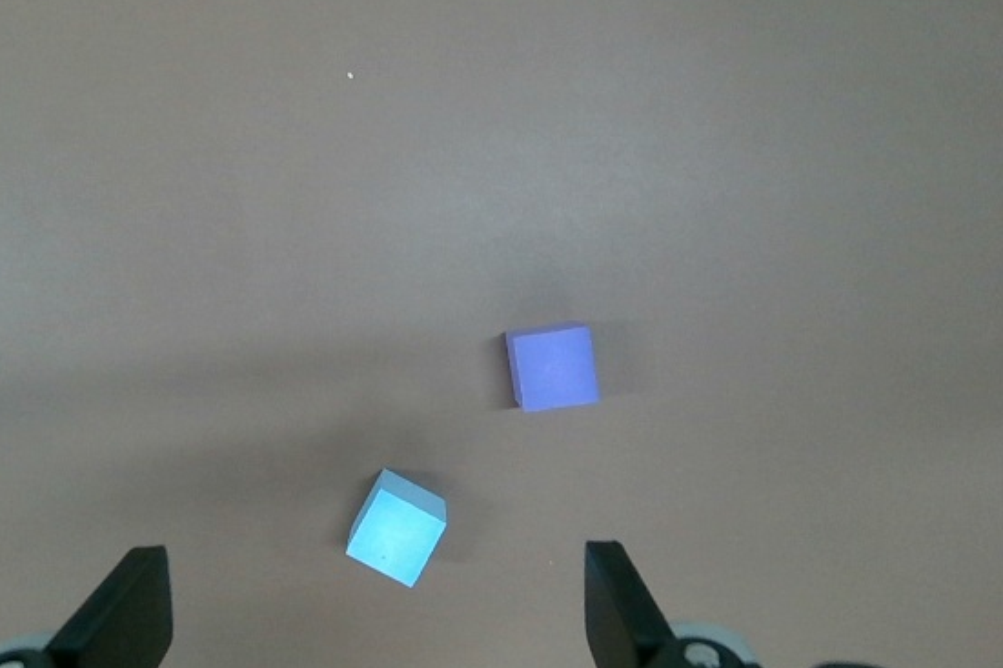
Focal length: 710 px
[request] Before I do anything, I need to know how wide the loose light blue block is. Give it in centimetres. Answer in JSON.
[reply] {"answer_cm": 6.6}
